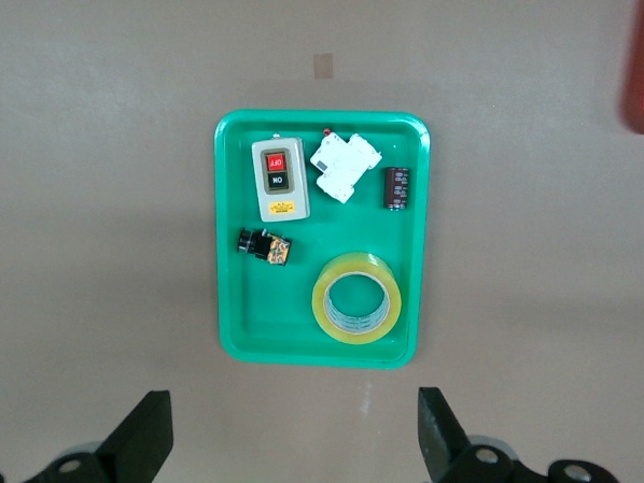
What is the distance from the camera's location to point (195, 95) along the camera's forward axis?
0.52 meters

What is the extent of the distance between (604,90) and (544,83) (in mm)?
71

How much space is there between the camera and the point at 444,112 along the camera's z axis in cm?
50.7

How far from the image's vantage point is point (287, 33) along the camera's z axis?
502 mm

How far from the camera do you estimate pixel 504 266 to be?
53.9cm

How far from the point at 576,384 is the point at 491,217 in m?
0.26

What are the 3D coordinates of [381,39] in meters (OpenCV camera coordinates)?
(0.071, -0.242, 0.496)

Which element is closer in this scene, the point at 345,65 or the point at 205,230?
the point at 345,65

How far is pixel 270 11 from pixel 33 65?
31.3 centimetres

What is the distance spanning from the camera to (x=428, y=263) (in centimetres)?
54.5

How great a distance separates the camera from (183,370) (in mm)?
599

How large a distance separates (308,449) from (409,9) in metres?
0.60

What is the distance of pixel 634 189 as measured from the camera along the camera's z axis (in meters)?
0.51

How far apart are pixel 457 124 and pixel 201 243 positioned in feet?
1.19

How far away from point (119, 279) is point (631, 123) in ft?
2.25

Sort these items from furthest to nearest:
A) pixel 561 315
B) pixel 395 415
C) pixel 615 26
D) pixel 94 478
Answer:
pixel 395 415 → pixel 561 315 → pixel 615 26 → pixel 94 478

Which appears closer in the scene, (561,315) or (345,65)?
(345,65)

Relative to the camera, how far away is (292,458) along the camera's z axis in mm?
615

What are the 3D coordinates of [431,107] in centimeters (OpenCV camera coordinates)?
(13.3, -16.4, 50.6)

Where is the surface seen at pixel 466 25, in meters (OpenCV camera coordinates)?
(0.171, -0.255, 0.486)

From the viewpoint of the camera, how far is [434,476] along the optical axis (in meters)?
0.12

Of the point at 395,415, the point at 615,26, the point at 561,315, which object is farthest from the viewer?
the point at 395,415

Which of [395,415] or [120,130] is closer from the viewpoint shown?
[120,130]
